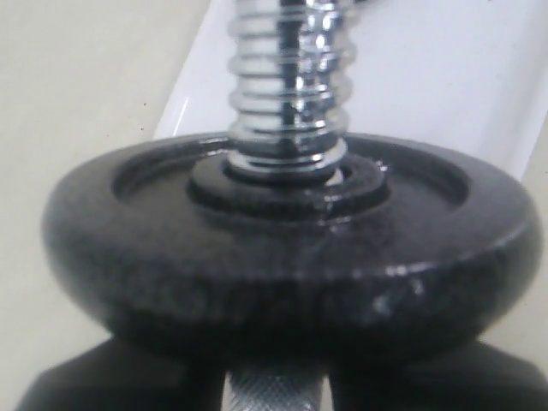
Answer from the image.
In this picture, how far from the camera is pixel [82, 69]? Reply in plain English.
The distance between the lens and pixel [82, 69] is 0.337 m.
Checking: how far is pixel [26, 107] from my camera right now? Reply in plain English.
Looking through the camera, pixel [26, 107] is about 0.348 m away.
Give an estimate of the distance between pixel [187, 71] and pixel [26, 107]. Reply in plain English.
Taking depth into account, pixel [187, 71] and pixel [26, 107] are 0.149 m apart.
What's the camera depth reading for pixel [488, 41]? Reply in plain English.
Along the camera's viewing axis, pixel [488, 41] is 0.235 m out.
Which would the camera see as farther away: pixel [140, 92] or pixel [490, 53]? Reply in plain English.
Given pixel [140, 92] and pixel [490, 53], the farther one from the lens is pixel [140, 92].
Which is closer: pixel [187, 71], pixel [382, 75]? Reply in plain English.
Of pixel [187, 71] and pixel [382, 75], the one in front from the camera's view is pixel [382, 75].
